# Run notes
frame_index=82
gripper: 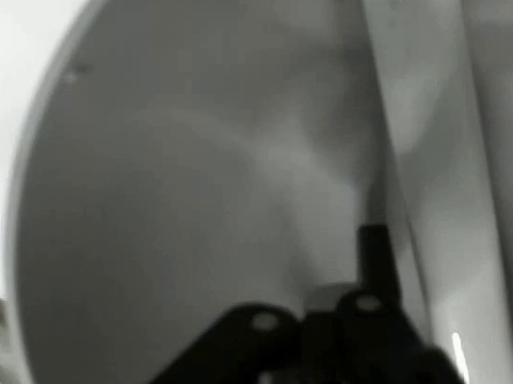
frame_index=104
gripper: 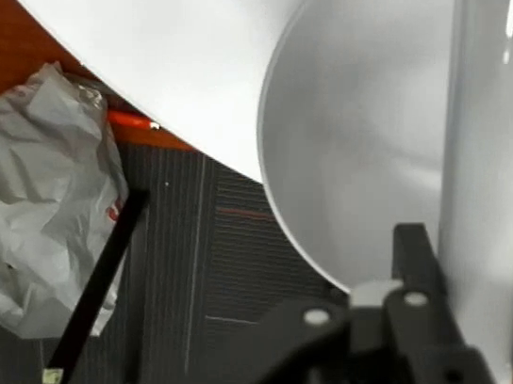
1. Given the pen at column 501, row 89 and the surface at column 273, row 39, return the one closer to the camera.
the pen at column 501, row 89
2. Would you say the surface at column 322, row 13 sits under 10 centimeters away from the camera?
nope
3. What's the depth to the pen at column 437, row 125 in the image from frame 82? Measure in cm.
about 12.3 centimeters
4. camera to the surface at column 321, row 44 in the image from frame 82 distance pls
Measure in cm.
about 14.0 centimeters
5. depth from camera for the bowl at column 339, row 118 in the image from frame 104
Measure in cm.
about 29.8 centimeters
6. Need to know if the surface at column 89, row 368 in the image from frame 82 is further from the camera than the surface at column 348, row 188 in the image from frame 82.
nope
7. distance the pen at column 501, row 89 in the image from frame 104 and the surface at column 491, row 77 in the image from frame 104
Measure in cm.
about 0.3 centimeters
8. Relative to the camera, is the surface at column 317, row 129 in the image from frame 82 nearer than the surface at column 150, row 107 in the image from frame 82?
nope
